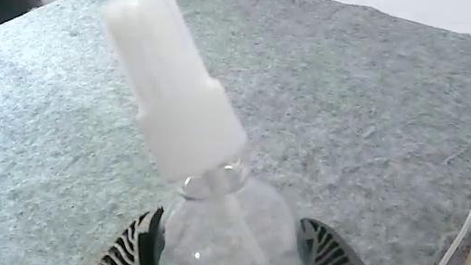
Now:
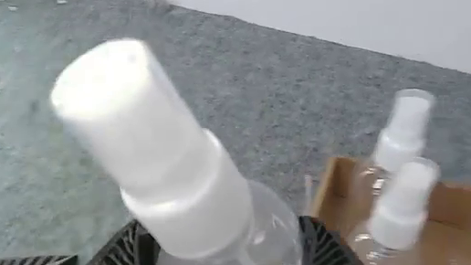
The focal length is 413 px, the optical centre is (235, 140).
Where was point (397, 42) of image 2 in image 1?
out of view
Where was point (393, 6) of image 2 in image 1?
out of view
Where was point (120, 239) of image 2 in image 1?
on the gripper
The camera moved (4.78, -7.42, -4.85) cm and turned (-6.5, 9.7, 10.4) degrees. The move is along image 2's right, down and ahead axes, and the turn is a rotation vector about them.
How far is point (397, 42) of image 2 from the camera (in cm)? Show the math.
In image 1: out of view, so can't triangulate
Depth: about 45.0 cm
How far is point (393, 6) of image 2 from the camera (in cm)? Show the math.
In image 1: out of view, so can't triangulate
Depth: about 42.0 cm
